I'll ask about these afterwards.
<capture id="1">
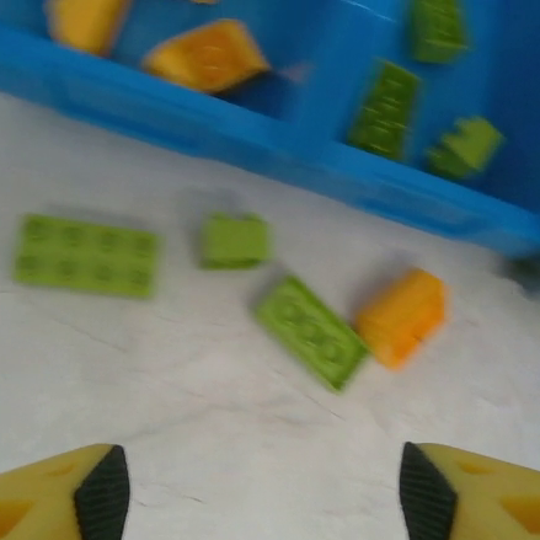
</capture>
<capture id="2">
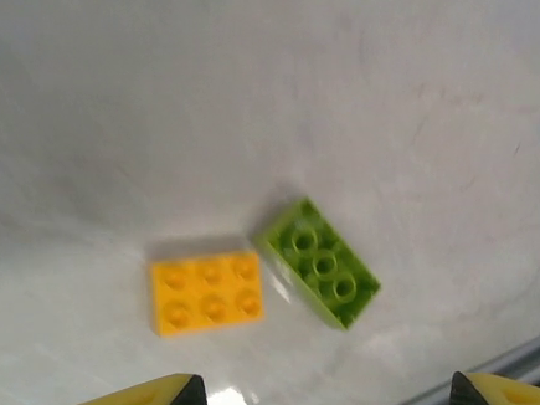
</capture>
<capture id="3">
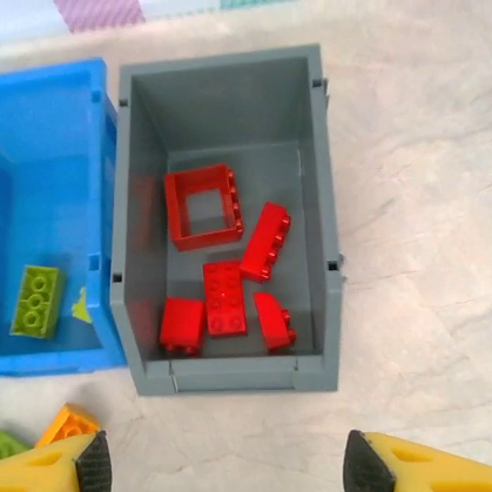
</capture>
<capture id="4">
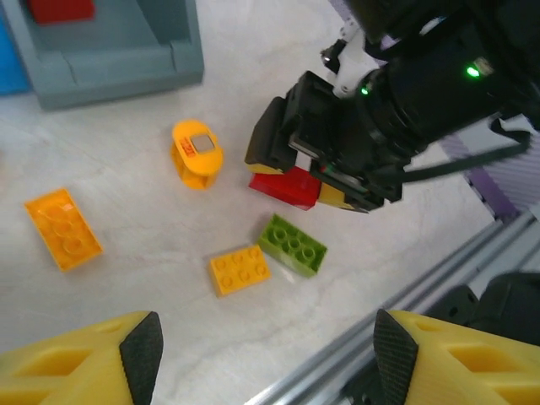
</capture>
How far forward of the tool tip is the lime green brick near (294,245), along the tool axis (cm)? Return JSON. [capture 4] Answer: {"value_cm": 20.3}
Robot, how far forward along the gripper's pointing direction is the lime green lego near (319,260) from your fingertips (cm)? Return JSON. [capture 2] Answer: {"value_cm": 14.2}
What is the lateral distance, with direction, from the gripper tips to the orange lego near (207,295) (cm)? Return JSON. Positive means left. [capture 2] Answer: {"left_cm": 5.2}
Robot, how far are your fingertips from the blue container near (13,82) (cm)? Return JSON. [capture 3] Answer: {"value_cm": 37.8}
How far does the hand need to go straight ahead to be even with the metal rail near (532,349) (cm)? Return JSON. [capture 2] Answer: {"value_cm": 19.7}
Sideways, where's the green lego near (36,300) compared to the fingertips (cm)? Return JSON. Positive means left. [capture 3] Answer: {"left_cm": 16.9}
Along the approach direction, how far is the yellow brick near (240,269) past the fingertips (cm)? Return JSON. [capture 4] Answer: {"value_cm": 16.6}
